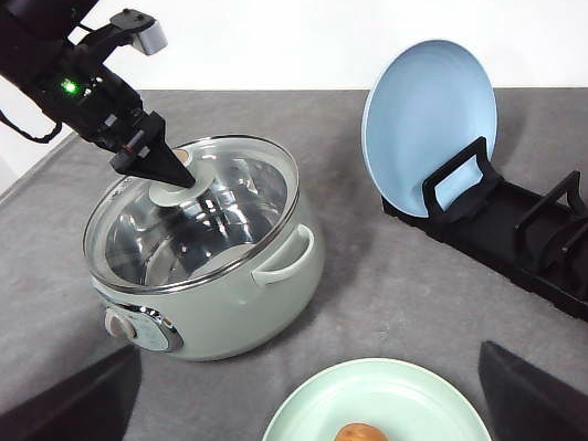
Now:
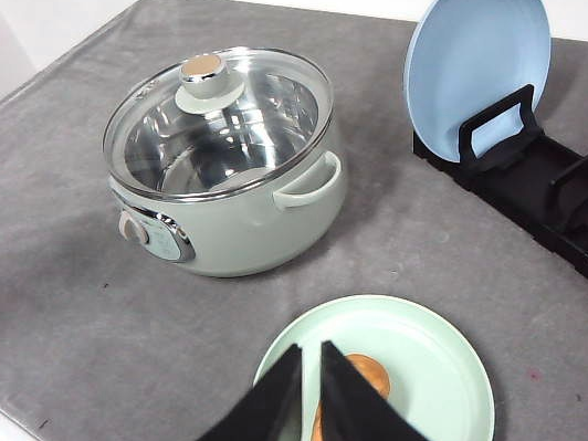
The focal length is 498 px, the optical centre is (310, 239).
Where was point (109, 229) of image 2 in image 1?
[98, 326]
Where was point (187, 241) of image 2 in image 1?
[173, 330]
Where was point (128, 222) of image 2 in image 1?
[114, 319]
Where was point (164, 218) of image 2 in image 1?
[148, 311]
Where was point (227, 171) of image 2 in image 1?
[207, 254]
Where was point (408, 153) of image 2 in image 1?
[379, 212]
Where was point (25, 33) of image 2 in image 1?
[3, 142]
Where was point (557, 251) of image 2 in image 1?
[535, 290]
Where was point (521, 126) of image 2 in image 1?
[480, 175]
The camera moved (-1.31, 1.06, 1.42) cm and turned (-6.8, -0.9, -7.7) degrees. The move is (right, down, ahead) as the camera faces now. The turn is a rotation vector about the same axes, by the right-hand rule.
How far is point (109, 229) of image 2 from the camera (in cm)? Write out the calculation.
Same point in image 1: (98, 326)
Lens distortion: small
Without the rotation = (98, 326) rotated by (6.8, 0.9, 7.7) degrees = (104, 238)
Disparity in y = 238 - 229 = 9 px, too small to triangulate
Depth by eye ≈ 62.6 cm
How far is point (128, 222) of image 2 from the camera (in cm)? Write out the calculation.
Same point in image 1: (114, 319)
Lens distortion: small
Without the rotation = (114, 319) rotated by (6.8, 0.9, 7.7) degrees = (120, 233)
Disparity in y = 233 - 222 = 11 px
Pixels from centre = 233 - 239 = -6 px
Depth = (focal length × move down - pixels from centre × move ahead) / disparity = (498 × 1.06 - (-6) × 1.42) / 11 = (527.88 - (-8.52)) / 11 = 536.4 / 11 = 48.8 cm
